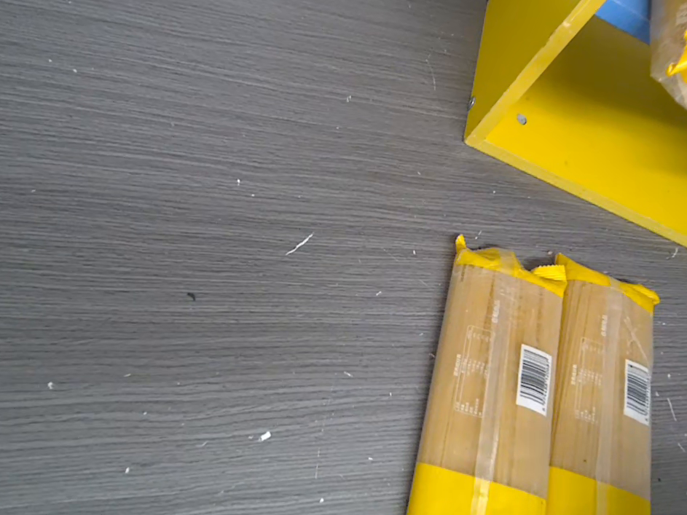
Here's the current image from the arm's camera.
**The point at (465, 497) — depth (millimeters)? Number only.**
272

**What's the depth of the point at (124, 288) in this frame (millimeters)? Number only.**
285

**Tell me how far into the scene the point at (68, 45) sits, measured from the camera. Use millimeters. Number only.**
331

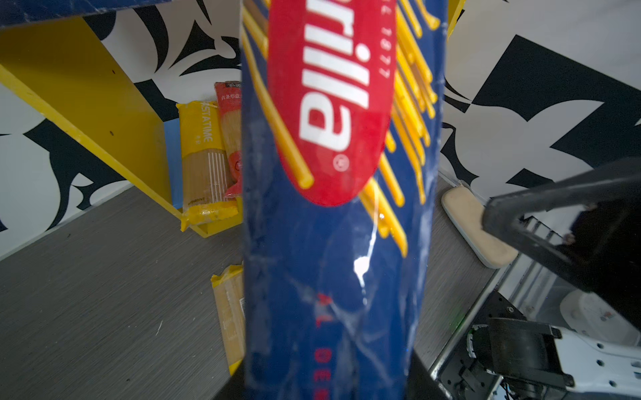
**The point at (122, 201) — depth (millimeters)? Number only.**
538

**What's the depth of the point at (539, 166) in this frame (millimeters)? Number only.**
463

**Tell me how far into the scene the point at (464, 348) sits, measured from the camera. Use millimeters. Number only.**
402

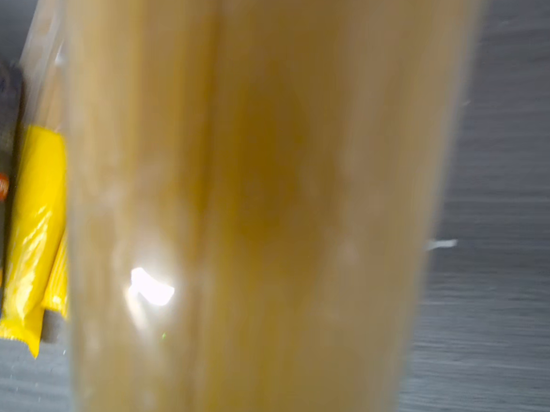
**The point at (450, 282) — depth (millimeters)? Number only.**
239

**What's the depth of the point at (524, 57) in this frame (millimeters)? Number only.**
249

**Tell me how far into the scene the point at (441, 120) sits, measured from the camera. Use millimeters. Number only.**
245

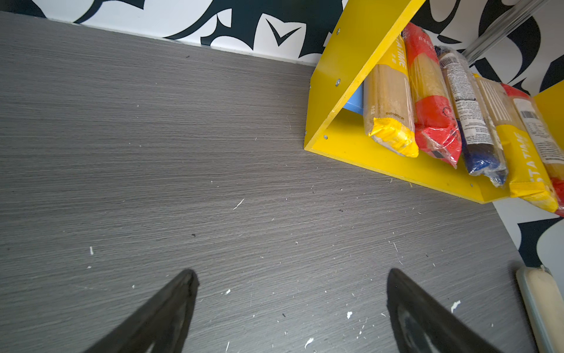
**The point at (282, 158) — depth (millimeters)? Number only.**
384

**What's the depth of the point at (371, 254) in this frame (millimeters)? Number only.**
363

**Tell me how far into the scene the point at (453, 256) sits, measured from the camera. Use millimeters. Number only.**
422

